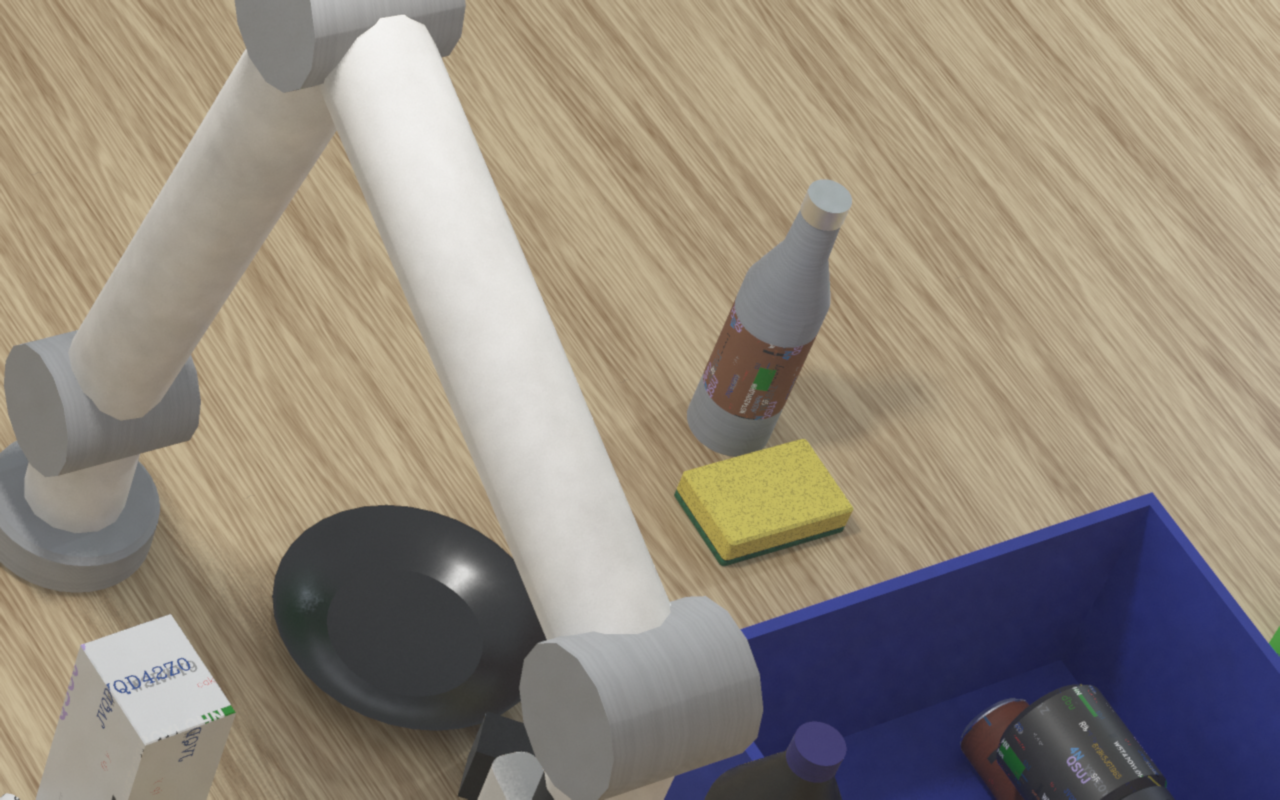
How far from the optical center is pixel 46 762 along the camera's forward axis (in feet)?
7.965

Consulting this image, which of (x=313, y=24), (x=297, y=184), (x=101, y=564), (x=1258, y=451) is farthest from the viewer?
(x=1258, y=451)

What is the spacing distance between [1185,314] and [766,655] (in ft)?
2.147

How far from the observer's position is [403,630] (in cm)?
265.5

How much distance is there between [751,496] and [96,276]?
0.465 m

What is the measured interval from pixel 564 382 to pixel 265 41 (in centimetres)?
24.4

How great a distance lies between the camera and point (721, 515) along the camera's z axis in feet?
9.076

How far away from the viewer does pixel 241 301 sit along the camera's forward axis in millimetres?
2809

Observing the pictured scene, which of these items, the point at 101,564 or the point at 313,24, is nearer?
the point at 313,24

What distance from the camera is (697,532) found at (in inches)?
109.68

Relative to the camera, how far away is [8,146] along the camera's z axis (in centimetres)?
284.4

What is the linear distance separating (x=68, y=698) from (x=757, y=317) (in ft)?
1.947

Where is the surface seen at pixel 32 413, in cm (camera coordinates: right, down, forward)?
(-37.1, 0.8, 252.5)

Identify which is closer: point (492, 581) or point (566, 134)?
point (492, 581)

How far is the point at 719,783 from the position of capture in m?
2.338

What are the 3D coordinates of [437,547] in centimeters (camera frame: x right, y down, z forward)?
(-13.2, 9.6, 269.7)

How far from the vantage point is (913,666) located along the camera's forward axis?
267.2cm

